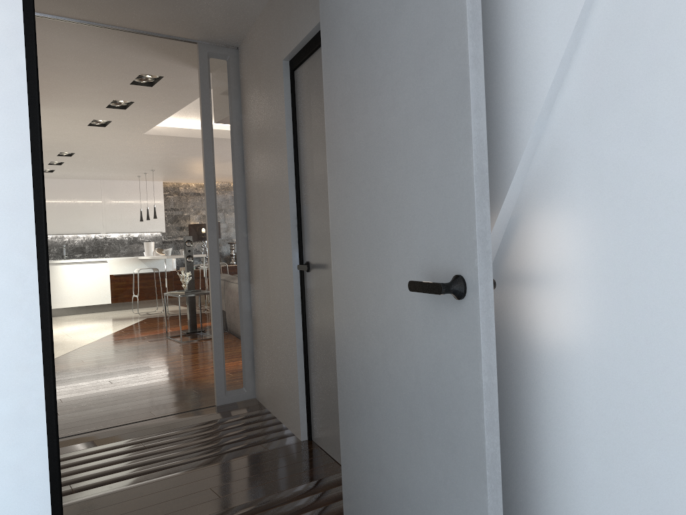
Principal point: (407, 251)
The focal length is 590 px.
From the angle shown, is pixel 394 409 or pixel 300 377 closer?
pixel 394 409

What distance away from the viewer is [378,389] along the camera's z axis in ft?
6.08

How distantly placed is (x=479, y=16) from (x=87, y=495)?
8.66ft

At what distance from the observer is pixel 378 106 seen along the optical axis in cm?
175

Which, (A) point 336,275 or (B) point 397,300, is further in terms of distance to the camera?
(A) point 336,275

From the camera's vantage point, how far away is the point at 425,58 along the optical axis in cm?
150

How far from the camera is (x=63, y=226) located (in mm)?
10878

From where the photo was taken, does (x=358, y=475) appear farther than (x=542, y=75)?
Yes

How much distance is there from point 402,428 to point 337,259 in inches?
26.4

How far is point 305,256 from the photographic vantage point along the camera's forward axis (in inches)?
126

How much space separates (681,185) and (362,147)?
1.05 meters

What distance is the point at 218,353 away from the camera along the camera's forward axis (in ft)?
13.4

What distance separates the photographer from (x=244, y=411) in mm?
3902

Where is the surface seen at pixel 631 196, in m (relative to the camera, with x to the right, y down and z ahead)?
(0.44, -0.11, 1.16)

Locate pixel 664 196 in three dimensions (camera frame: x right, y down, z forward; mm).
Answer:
(477, -103, 1096)

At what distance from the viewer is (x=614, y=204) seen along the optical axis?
120 centimetres

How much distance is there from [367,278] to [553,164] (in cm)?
76

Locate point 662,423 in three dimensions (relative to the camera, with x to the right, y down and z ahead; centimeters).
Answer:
(49, 33, 113)

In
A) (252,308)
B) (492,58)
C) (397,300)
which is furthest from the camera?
(252,308)

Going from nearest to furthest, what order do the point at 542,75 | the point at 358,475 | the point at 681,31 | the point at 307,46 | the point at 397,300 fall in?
the point at 681,31
the point at 542,75
the point at 397,300
the point at 358,475
the point at 307,46

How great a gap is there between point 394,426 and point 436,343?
15.5 inches

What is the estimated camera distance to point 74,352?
6582mm

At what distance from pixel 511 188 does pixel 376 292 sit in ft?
1.95
